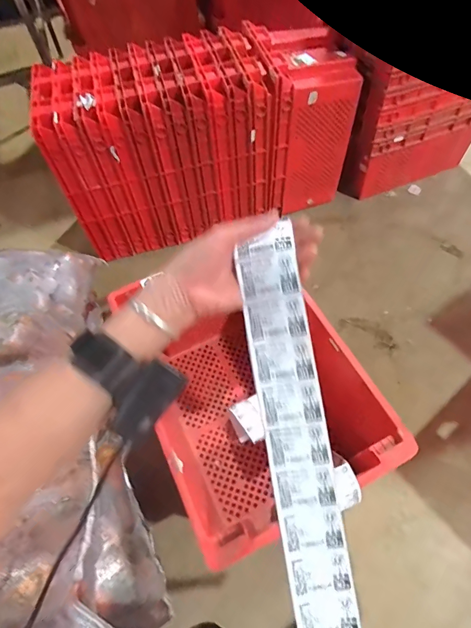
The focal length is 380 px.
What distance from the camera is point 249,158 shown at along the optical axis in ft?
4.68

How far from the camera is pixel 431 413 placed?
4.221 feet

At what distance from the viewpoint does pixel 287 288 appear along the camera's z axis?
1.216 feet

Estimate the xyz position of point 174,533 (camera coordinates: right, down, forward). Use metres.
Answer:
(-0.176, 0.631, 1.101)

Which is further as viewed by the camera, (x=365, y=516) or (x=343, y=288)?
(x=343, y=288)

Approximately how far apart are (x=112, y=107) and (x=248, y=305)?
1.12 m

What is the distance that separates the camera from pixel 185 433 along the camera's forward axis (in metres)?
1.05

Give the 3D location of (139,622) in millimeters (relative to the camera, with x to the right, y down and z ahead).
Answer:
(-183, 589, 732)

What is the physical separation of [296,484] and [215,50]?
1.50m

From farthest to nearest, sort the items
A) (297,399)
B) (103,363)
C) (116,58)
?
(116,58) → (297,399) → (103,363)

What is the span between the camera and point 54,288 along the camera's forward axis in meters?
1.07

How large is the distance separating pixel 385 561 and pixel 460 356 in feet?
2.46

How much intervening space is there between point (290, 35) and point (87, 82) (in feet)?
2.55

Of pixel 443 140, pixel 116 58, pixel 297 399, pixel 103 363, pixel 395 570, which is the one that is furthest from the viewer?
pixel 443 140

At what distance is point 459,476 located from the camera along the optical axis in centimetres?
111.0

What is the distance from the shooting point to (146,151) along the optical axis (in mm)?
1296

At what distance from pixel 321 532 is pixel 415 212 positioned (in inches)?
69.58

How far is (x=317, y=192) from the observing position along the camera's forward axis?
169.4 cm

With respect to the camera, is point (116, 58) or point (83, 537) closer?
point (83, 537)

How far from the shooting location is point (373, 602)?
101.4cm

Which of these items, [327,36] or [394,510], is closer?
[394,510]

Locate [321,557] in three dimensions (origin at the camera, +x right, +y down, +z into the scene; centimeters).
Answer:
(8.4, 23.8, 37.4)

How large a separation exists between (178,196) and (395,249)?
919mm
